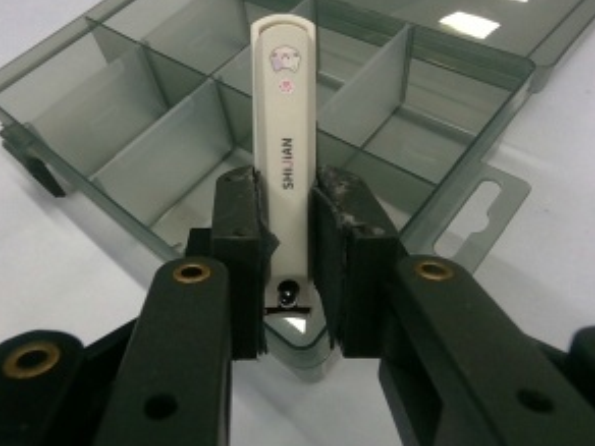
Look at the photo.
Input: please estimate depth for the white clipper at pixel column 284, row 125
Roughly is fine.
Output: I'd say 9 centimeters.
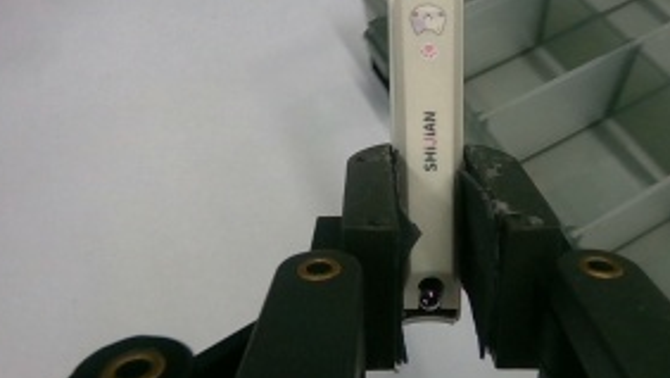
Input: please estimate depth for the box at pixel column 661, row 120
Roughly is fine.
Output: I'd say 17 centimeters.
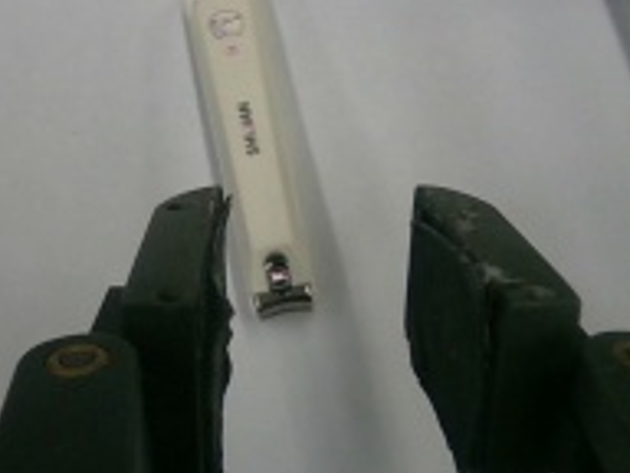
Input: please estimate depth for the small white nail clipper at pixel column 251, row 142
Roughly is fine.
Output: I'd say 14 centimeters.
